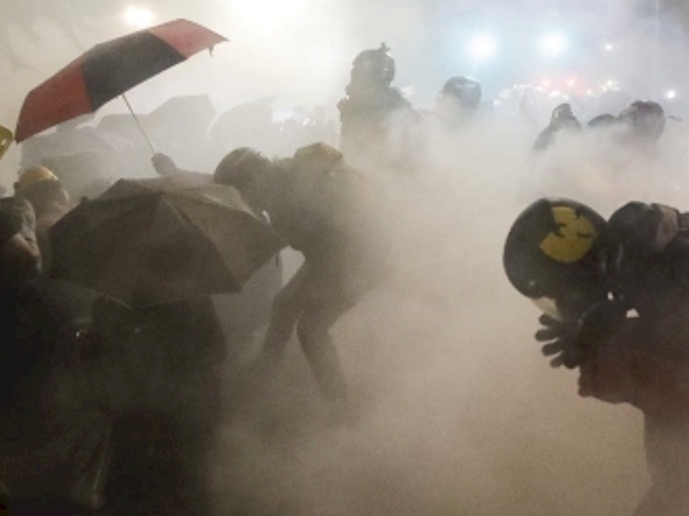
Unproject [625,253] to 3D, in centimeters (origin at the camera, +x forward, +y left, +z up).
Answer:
(257, -93, 2)

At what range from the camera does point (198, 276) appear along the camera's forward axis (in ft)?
12.5

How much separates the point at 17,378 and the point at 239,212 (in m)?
1.63

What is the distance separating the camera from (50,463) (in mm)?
4405

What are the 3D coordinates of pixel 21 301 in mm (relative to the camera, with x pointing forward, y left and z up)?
(3771, 1788, -242)

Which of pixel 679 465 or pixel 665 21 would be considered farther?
pixel 665 21

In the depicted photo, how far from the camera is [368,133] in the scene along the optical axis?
23.1 feet

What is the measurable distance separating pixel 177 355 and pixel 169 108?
259 inches

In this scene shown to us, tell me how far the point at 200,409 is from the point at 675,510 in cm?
289

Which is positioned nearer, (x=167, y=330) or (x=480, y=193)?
(x=167, y=330)

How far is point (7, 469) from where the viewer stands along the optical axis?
4273mm

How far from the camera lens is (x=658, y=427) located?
8.65ft

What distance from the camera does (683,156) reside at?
9.79m

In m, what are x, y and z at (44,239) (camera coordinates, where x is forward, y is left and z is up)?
(4.24, 1.87, 0.11)

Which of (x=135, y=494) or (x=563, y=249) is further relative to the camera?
(x=135, y=494)

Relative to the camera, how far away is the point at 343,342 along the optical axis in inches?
247

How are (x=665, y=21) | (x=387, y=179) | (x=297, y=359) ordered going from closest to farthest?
(x=297, y=359)
(x=387, y=179)
(x=665, y=21)

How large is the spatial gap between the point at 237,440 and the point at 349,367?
1326 mm

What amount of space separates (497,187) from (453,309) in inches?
75.6

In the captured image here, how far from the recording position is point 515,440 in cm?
489

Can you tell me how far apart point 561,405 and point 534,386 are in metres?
0.33

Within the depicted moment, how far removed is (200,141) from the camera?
34.5ft

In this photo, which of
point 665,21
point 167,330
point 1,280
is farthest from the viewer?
point 665,21
